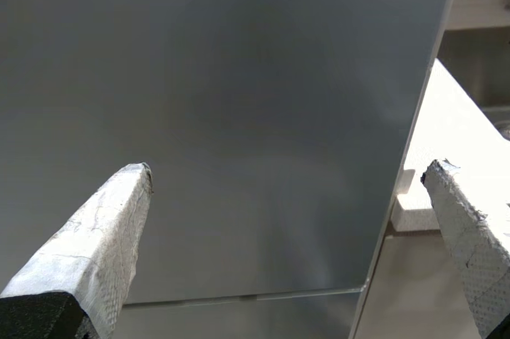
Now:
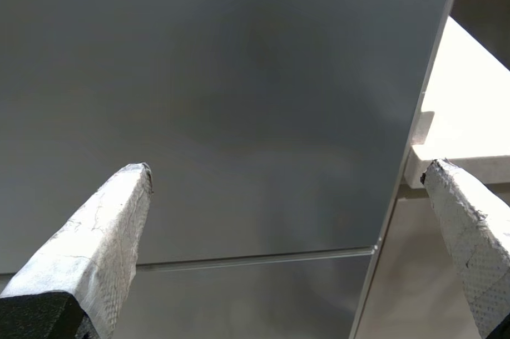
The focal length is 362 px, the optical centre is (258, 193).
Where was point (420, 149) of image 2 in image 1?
[404, 199]
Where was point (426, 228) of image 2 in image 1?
[411, 260]
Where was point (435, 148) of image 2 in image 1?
[416, 197]
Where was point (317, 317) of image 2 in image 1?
[313, 337]
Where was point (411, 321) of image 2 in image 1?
[400, 335]
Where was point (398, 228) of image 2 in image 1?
[385, 260]
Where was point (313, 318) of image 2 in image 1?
out of view
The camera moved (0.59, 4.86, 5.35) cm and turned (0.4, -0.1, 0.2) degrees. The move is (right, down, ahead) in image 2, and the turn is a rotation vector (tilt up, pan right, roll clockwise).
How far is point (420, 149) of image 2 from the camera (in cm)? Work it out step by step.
In image 1: (404, 199)
Lens distortion: small
With the camera's turn undone = (404, 199) rotated by (-0.4, 0.1, -0.2) degrees = (405, 201)
Disparity in y = 201 - 149 = 52 px
Pixels from centre = 201 - 193 = 8 px
Depth = (focal length · move down - pixels from centre · move ahead) / disparity = (362 · 4.86 - 8 · 5.35) / 52 = (1759.32 - 42.8) / 52 = 1716.52 / 52 = 33.0 cm
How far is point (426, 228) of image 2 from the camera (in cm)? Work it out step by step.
In image 1: (411, 260)
Lens distortion: small
With the camera's turn undone = (411, 260) rotated by (-0.4, 0.1, -0.2) degrees = (412, 262)
Disparity in y = 262 - 228 = 34 px
Pixels from centre = 262 - 193 = 69 px
Depth = (focal length · move down - pixels from centre · move ahead) / disparity = (362 · 4.86 - 69 · 5.35) / 34 = (1759.32 - 369.15) / 34 = 1390.17 / 34 = 40.9 cm
